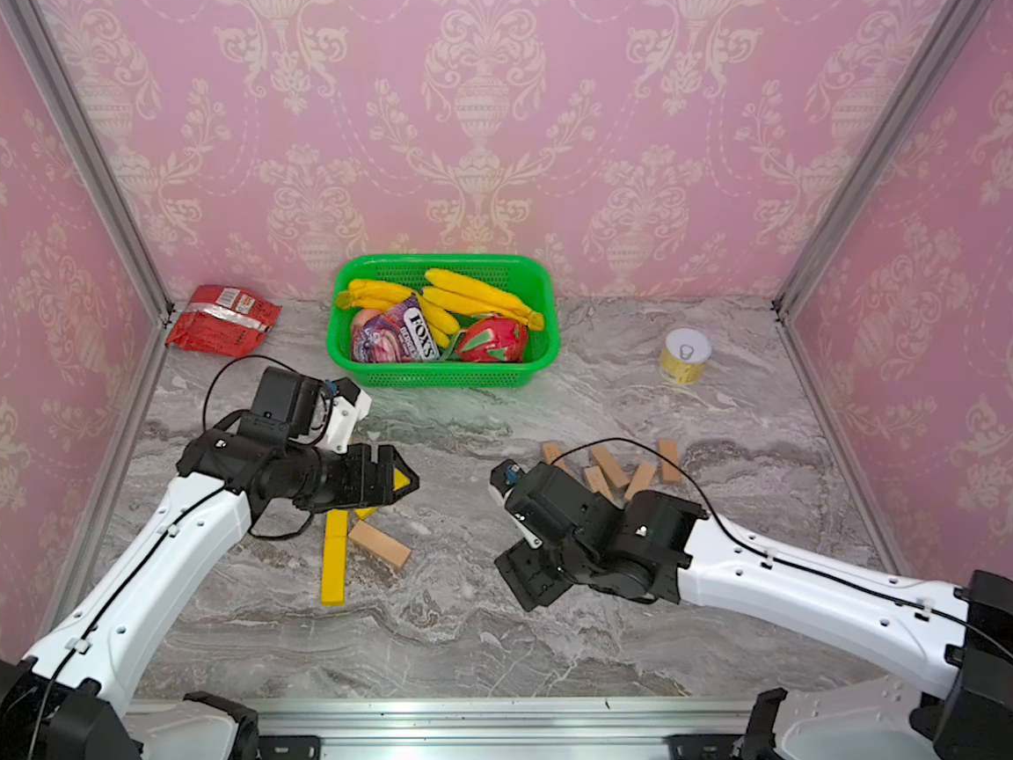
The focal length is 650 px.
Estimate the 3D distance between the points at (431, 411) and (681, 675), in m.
0.52
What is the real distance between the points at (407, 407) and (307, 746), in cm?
50.5
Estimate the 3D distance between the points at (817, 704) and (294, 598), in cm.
61.6
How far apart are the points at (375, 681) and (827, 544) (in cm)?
65.9
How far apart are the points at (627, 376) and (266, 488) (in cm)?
74.3
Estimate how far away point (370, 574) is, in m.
0.91
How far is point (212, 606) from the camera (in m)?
0.88
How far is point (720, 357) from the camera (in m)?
1.15
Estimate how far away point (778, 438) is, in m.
1.05
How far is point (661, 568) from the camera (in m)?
0.52
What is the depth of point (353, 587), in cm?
89.5
